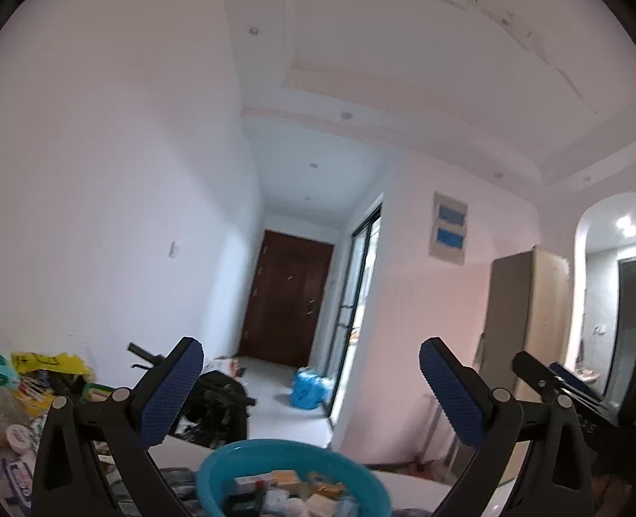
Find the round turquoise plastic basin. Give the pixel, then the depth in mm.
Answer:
[291, 481], 388 mm

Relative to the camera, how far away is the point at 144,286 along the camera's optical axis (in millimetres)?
1049

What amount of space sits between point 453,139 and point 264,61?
1.404 metres

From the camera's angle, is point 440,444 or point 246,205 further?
point 246,205

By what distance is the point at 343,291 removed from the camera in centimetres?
330.7

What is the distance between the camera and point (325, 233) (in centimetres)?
441.3

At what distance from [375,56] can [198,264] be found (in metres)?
1.820

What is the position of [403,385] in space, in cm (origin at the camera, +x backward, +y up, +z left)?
(-154.1, -85.2, -58.0)

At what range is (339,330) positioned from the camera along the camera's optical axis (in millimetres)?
3009

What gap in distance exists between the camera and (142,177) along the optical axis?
850 mm

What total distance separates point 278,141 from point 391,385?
2.145 m

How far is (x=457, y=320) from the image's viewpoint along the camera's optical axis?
1649 millimetres

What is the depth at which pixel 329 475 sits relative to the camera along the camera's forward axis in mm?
427

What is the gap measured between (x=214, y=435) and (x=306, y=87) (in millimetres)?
2097

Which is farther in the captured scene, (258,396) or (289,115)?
(258,396)

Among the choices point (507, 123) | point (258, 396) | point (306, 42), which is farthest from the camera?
point (258, 396)

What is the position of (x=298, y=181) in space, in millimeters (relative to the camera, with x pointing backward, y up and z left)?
(-2884, 886, 222)

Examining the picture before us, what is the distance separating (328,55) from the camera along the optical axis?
1.259 m
